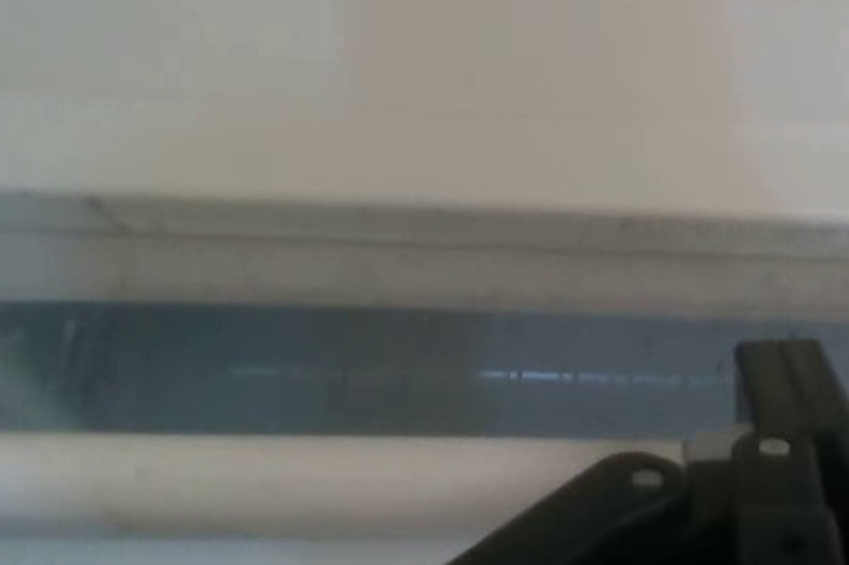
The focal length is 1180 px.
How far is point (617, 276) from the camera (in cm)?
24.5
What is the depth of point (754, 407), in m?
0.155
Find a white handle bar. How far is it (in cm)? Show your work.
Pixel: (241, 483)
Endpoints: (312, 537), (313, 439)
Span in pixels = √((313 - 312)² + (537 - 439)²) = 98 px
True span ≈ 1.7 cm
Distance from the camera = focal length · true span / span in pixels = 1180 · 1.7 / 98 = 20.5 cm
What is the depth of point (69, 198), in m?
0.215
